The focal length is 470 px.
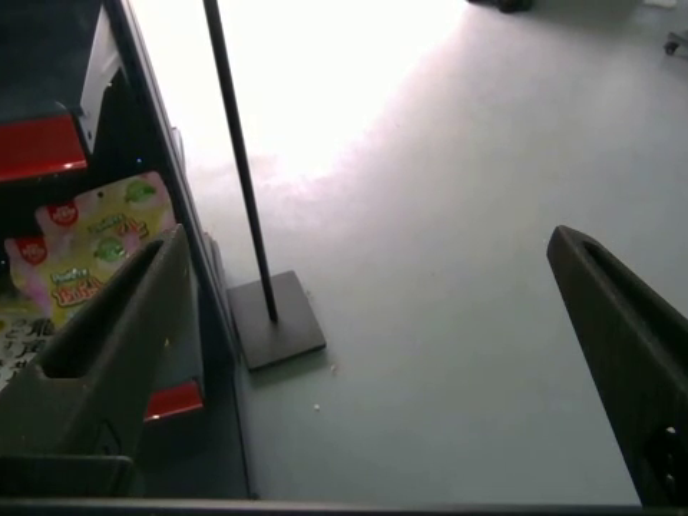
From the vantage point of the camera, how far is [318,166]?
6.223 feet

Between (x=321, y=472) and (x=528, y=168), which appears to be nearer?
(x=321, y=472)

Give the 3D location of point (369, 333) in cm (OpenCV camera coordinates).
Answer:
(7.2, 22.4, 138.7)

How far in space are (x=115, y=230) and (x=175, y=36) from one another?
230.6cm

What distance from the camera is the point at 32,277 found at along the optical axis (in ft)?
1.944

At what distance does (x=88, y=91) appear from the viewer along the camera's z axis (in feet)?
1.288

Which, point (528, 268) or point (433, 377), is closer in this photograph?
point (433, 377)

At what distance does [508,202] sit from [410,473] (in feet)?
3.614

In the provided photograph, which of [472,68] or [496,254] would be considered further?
[472,68]

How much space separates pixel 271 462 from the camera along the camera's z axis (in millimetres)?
1125

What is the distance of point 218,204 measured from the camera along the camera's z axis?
174.6 cm

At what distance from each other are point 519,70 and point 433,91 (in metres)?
0.538

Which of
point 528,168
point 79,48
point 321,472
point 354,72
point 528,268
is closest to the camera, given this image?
point 79,48

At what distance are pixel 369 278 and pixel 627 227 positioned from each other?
3.263ft

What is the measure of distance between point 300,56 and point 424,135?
35.92 inches

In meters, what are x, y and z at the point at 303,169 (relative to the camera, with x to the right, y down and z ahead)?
(-0.167, -0.352, 1.880)

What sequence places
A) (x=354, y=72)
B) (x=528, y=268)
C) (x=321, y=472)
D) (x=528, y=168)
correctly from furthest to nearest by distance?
(x=354, y=72)
(x=528, y=168)
(x=528, y=268)
(x=321, y=472)

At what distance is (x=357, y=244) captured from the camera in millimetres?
1623

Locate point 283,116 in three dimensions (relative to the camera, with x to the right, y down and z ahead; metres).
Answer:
(-0.281, -0.642, 2.127)

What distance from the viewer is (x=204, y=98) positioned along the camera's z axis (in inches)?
86.03

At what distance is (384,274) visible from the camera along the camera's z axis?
5.049 ft

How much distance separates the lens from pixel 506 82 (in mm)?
2403

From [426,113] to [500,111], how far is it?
36.3 cm
